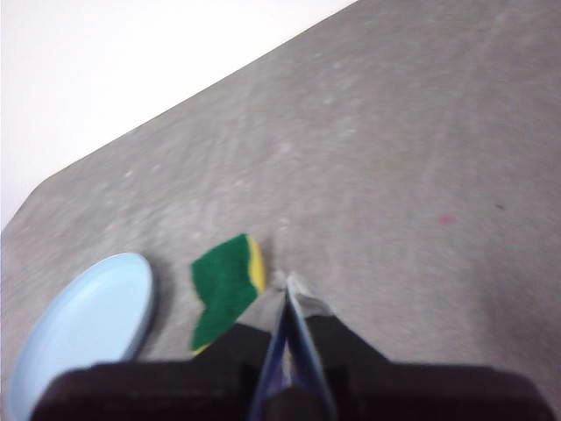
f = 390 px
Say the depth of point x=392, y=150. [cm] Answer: 38.6 cm
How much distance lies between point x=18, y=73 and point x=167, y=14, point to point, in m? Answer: 0.359 m
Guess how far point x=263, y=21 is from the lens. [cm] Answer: 72.6 cm
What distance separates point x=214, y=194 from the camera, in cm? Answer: 51.7 cm
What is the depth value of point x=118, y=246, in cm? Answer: 56.7 cm
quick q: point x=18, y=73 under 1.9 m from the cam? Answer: Yes
